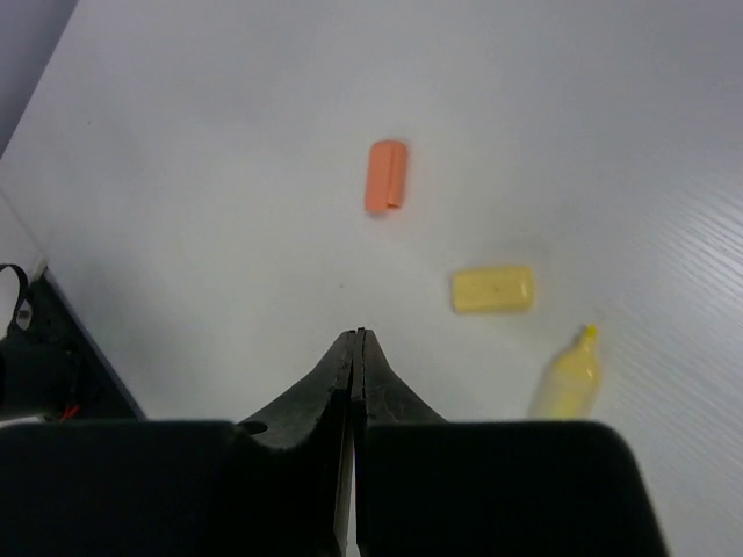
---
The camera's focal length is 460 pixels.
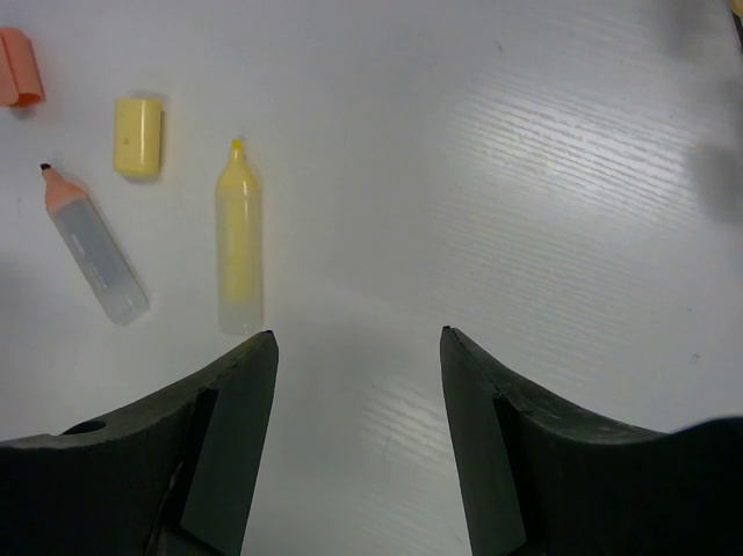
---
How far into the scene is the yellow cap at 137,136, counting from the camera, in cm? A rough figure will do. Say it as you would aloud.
twenty-four centimetres
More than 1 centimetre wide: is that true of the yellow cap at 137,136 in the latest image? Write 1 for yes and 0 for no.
1
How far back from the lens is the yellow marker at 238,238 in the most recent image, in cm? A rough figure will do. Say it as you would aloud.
twenty-four centimetres
